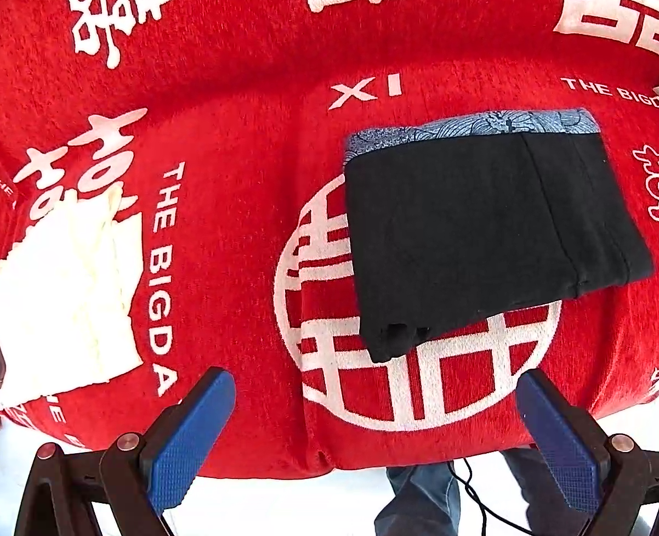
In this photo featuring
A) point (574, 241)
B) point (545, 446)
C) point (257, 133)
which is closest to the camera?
point (545, 446)

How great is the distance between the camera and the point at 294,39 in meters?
0.36

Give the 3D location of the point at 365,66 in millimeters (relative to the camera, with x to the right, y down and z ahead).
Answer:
(42, -282, 412)

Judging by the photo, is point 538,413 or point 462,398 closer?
point 538,413

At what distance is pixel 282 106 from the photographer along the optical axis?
441 mm

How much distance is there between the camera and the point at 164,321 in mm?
338

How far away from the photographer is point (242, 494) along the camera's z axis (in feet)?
2.46

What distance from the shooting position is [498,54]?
37.1 cm

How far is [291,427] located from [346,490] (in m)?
0.58

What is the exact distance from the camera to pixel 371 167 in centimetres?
28.5

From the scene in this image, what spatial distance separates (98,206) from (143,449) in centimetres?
46.4

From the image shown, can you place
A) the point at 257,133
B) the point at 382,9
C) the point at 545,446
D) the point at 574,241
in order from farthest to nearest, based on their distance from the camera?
the point at 257,133, the point at 382,9, the point at 574,241, the point at 545,446

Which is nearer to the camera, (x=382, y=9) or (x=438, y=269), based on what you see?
(x=438, y=269)

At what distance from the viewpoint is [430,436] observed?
0.939ft

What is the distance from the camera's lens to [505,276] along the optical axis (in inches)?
8.95

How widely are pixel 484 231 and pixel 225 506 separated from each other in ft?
3.14

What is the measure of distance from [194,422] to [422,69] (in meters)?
0.47

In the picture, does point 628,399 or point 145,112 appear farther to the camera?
point 145,112

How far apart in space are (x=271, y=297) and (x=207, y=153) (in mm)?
216

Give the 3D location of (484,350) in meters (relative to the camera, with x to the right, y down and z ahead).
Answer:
(0.137, 0.075, 0.273)

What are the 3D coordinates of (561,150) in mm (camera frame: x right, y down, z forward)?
(209, -111, 244)

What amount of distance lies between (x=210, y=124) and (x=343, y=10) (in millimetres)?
235

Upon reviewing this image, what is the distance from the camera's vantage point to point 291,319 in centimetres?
34.6
